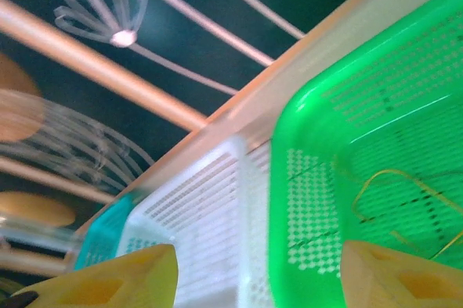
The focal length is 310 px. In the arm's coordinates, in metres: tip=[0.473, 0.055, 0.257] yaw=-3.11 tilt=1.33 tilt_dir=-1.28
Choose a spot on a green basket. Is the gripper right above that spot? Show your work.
Green basket: at (376, 110)
Going straight down, the gripper lands: below the picture
Gap right in the picture ≈ -0.005 m
Gap up in the picture ≈ 0.232 m
Picture right, in the arm's axes = (cos(yaw), sin(yaw)) = (cos(-3.11), sin(-3.11)) = (-1.000, -0.032)
Picture up, in the arm's axes = (-sin(yaw), cos(yaw)) = (0.032, -1.000)
Move = gap right · picture right + gap up · picture up = -0.005 · (-1.000, -0.032) + 0.232 · (0.032, -1.000) = (0.012, -0.232) m
New position = tip + move = (0.473, 0.055) + (0.012, -0.232) = (0.485, -0.177) m
Length of the move = √(0.012² + (-0.232)²) = 0.232 m
Lined up (within 0.02 m)? 0.232 ≥ 0.02, so no
